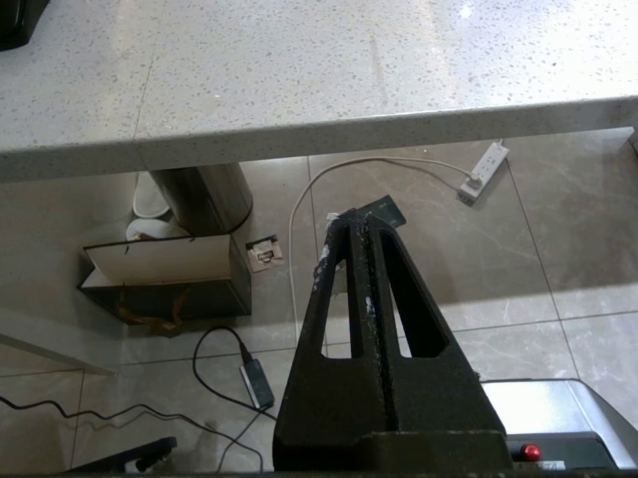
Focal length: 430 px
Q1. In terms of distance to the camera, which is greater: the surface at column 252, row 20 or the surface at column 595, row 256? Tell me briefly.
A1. The surface at column 595, row 256 is further away.

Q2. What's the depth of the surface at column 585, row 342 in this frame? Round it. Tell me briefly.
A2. Depth: 107 cm.

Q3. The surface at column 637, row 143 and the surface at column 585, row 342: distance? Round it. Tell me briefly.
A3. approx 62 cm

